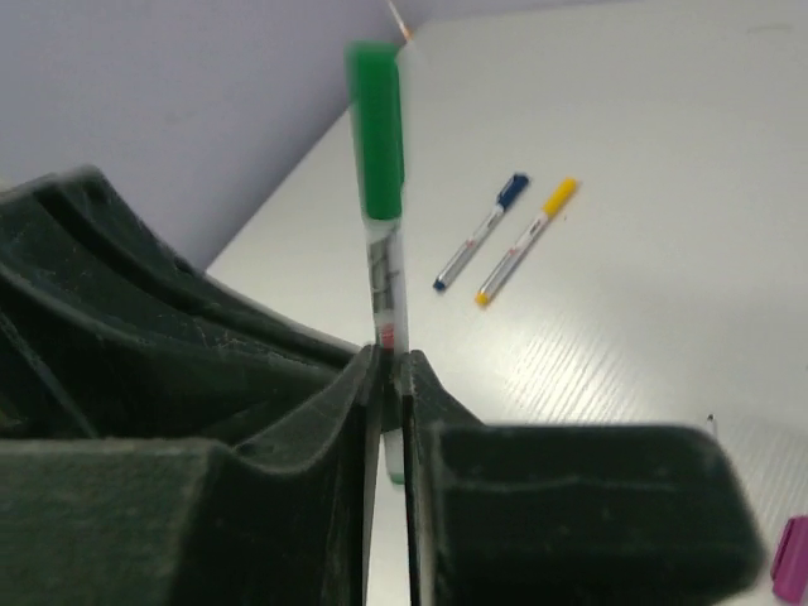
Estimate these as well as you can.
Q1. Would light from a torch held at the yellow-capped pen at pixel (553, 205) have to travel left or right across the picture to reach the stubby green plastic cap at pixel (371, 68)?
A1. Left

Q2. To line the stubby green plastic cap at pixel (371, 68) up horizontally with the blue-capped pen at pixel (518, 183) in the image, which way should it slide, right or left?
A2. Right

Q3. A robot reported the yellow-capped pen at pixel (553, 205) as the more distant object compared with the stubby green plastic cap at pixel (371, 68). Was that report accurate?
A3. Yes

